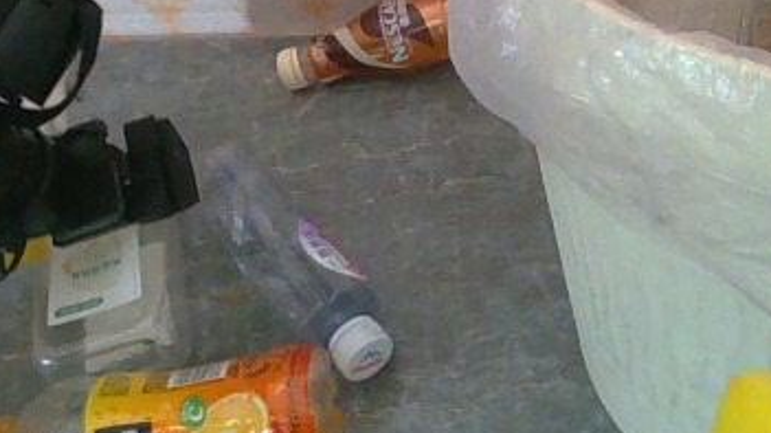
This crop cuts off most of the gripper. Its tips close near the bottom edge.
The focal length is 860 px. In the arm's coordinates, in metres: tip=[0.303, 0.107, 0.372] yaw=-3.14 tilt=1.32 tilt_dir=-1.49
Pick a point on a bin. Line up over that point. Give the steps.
Bin: pixel (602, 75)
Where the gripper would land: below the image
Gap right in the image ~ 0.062 m
Gap up in the image ~ 0.116 m
Image right, in the arm's axes = (cos(yaw), sin(yaw)) = (cos(-3.14), sin(-3.14)) = (-1.000, -0.002)
Image up, in the arm's axes = (-sin(yaw), cos(yaw)) = (0.002, -1.000)
Move = gap right * image right + gap up * image up = 0.062 * (-1.000, -0.002) + 0.116 * (0.002, -1.000) = (-0.062, -0.116) m
Goal = tip + move = (0.303, 0.107) + (-0.062, -0.116) = (0.241, -0.009) m
Distance to move = sqrt((-0.062)**2 + (-0.116)**2) = 0.132 m
Lined up before the move (within 0.02 m)? 0.132 >= 0.02, so no
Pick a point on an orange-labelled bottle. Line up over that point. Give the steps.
Orange-labelled bottle: pixel (194, 423)
Where the gripper would land: below the image
Gap right in the image ~ -0.134 m
Gap up in the image ~ 0.165 m
Image right, in the arm's axes = (cos(yaw), sin(yaw)) = (cos(-3.14), sin(-3.14)) = (-1.000, -0.002)
Image up, in the arm's axes = (-sin(yaw), cos(yaw)) = (0.002, -1.000)
Move = gap right * image right + gap up * image up = -0.134 * (-1.000, -0.002) + 0.165 * (0.002, -1.000) = (0.134, -0.165) m
Goal = tip + move = (0.303, 0.107) + (0.134, -0.165) = (0.437, -0.058) m
Distance to move = sqrt(0.134**2 + (-0.165)**2) = 0.213 m
Lined up before the move (within 0.02 m)? 0.213 >= 0.02, so no
